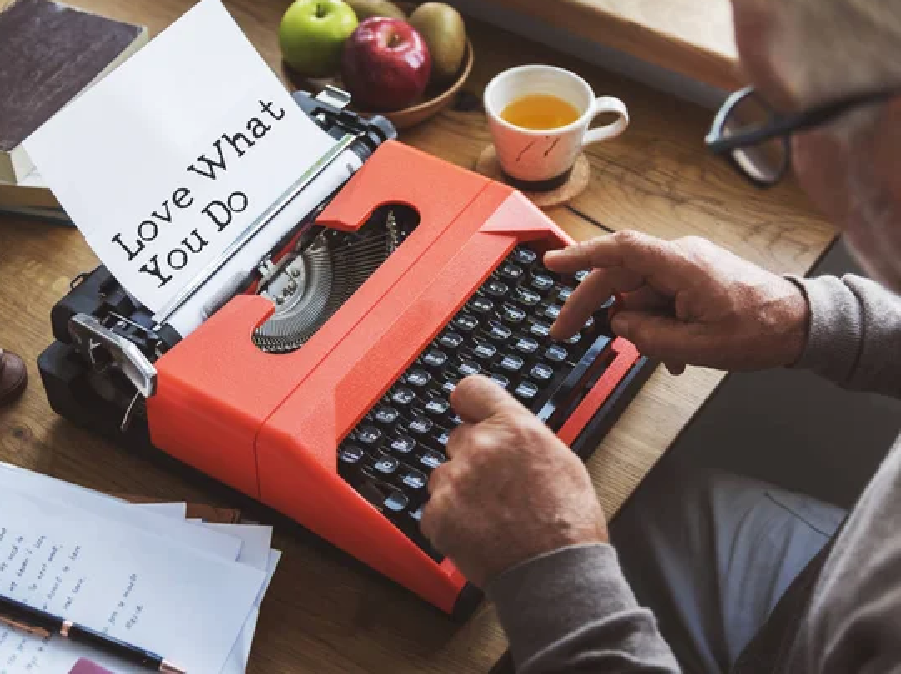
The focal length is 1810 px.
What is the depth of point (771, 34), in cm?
100.2
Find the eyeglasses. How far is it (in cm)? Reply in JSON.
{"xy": [770, 132], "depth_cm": 102.4}
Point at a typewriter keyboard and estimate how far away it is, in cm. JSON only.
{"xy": [462, 353], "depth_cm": 130.8}
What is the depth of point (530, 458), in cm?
118.1
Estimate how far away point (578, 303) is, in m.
1.30
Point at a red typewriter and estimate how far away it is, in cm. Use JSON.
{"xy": [350, 350], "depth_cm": 127.7}
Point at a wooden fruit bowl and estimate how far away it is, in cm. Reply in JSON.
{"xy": [397, 115], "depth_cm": 151.4}
